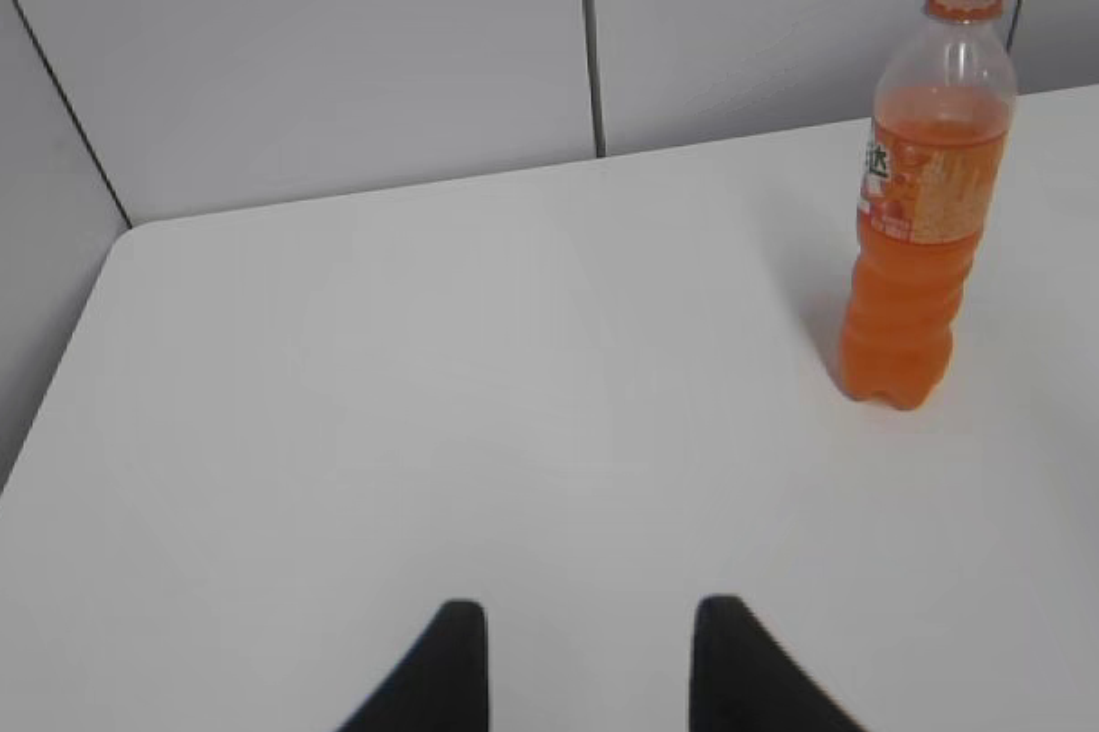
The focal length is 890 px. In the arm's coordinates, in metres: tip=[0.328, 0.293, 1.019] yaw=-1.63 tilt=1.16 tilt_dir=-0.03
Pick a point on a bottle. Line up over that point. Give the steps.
Bottle: pixel (917, 235)
Where the gripper would land: below the image
Error right in the image: about 0.151 m
Error up in the image: about 0.301 m
Image right, in the arm's axes = (cos(yaw), sin(yaw)) = (cos(-1.63), sin(-1.63)) = (-0.059, -0.998)
Image up, in the arm's axes = (-sin(yaw), cos(yaw)) = (0.998, -0.059)
Move = error right * image right + error up * image up = 0.151 * (-0.059, -0.998) + 0.301 * (0.998, -0.059) = (0.291, -0.168) m
New position = tip + move = (0.328, 0.293) + (0.291, -0.168) = (0.619, 0.125) m
Distance to move = sqrt(0.291^2 + (-0.168)^2) = 0.336 m
Lined up before moving (within 0.02 m)? 0.336 >= 0.02, so no
